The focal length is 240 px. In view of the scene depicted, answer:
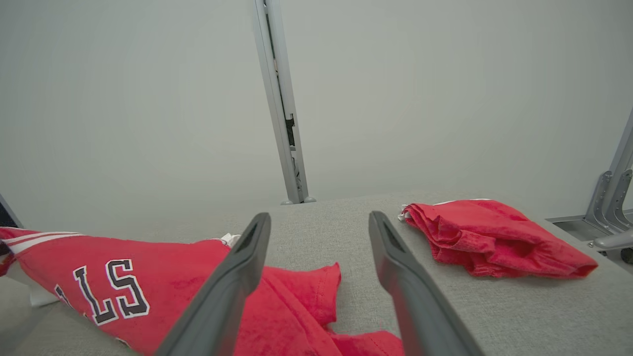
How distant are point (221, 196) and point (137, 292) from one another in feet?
1.897

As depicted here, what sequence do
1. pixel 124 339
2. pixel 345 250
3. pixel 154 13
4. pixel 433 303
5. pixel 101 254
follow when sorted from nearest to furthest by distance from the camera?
pixel 433 303
pixel 124 339
pixel 101 254
pixel 345 250
pixel 154 13

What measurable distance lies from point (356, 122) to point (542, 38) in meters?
0.517

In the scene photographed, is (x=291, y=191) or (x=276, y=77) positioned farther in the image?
(x=291, y=191)

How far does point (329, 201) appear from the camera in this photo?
47.7 cm

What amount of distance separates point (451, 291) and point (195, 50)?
0.725 metres

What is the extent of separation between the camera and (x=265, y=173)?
0.745 metres

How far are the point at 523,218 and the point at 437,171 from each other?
1.484 ft

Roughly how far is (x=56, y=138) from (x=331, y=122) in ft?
2.647

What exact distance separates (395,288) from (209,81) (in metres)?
0.708

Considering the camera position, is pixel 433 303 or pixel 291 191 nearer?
pixel 433 303

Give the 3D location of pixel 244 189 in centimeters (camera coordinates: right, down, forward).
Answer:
(-21.8, 3.4, 76.3)

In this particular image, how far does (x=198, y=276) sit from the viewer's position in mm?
224

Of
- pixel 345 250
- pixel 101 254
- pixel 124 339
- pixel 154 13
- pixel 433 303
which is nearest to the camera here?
pixel 433 303

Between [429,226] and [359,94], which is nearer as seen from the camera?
[429,226]

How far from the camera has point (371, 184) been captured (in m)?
0.770

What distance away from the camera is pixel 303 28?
0.608 m

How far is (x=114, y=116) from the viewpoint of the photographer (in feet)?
2.216

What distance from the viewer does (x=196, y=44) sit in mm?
614

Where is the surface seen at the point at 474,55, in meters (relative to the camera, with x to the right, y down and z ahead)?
(0.409, -0.316, 0.622)

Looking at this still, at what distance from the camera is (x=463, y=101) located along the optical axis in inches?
26.26

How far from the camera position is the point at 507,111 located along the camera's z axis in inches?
26.54

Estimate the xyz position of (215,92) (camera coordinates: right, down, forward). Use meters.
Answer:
(-0.265, -0.230, 0.657)
